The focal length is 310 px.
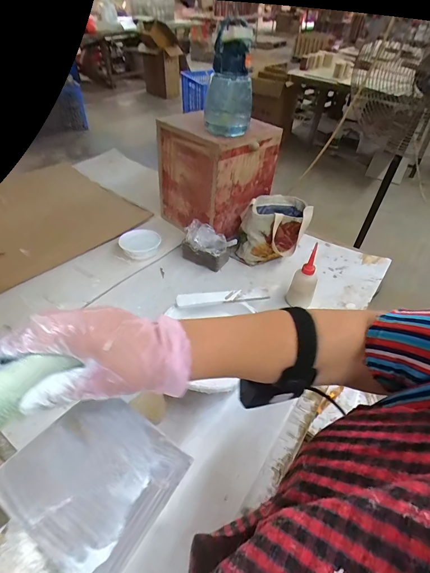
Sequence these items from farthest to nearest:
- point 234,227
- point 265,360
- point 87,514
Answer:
1. point 234,227
2. point 265,360
3. point 87,514

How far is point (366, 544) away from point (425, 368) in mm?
131

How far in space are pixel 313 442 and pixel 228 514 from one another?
332 millimetres

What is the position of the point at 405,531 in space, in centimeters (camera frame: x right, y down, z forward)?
(8.5, 10.9, 13.9)

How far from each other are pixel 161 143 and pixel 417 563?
0.929 meters

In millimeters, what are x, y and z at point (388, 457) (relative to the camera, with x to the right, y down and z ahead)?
(106, 105, 191)

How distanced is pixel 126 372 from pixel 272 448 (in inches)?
16.53

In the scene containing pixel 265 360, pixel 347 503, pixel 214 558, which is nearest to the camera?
pixel 347 503

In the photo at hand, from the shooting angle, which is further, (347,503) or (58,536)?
(58,536)

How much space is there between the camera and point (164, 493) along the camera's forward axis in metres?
0.244

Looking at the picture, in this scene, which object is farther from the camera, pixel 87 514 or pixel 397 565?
pixel 87 514

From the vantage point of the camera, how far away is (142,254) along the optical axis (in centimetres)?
84.9

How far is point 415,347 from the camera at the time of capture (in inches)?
9.47

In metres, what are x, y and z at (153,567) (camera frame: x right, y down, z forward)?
(-0.085, 0.391, 0.434)

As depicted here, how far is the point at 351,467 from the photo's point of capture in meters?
0.201

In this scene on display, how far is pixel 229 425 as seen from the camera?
1.835 feet

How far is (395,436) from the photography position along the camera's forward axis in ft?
0.649

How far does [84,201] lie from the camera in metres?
1.086

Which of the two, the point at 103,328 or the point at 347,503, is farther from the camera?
the point at 103,328

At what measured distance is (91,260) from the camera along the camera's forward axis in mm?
884

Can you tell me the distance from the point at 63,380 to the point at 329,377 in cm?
23.2

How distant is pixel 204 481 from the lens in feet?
1.659

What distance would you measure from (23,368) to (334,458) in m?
0.223
